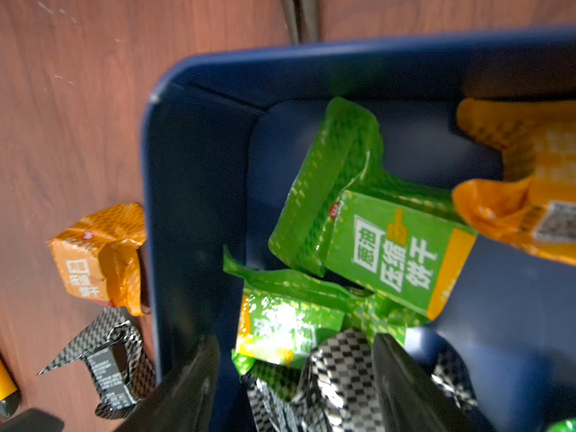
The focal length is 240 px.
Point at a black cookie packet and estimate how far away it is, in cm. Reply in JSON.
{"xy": [108, 345], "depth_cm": 16.6}
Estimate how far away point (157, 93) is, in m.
0.06
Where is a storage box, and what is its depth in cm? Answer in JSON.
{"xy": [549, 327], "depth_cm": 9.0}
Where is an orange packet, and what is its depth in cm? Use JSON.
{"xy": [93, 249], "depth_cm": 13.1}
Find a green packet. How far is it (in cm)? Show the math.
Location: (379, 228)
Edges: (298, 174), (470, 250)
Span in the image = √((470 − 298)² + (250 − 174)²) = 188 px
Actual span ≈ 6.0 cm
Depth = focal length × actual span ÷ span in the image = 240 × 6.0 ÷ 188 = 7.7 cm
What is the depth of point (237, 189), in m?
0.11
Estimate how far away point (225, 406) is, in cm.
12.1
